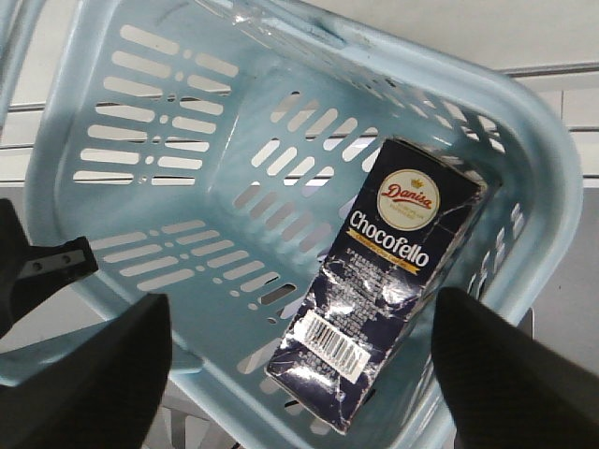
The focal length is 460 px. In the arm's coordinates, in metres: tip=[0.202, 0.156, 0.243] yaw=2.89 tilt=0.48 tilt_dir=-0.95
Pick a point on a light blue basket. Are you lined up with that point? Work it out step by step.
Light blue basket: pixel (202, 119)
Where the gripper would land: (360, 276)
Gap right in the image ≈ -0.166 m
Gap up in the image ≈ 0.085 m
Image right, in the arm's axes = (cos(yaw), sin(yaw)) = (cos(2.89), sin(2.89)) = (-0.969, 0.249)
Image up, in the arm's axes = (-sin(yaw), cos(yaw)) = (-0.249, -0.969)
Move = gap right * image right + gap up * image up = -0.166 * (-0.969, 0.249) + 0.085 * (-0.249, -0.969) = (0.140, -0.124) m
Goal = tip + move = (0.202, 0.156) + (0.140, -0.124) = (0.342, 0.032) m
Distance to move = sqrt(0.140^2 + (-0.124)^2) = 0.187 m
Lined up (within 0.02 m)? 0.187 >= 0.02, so no
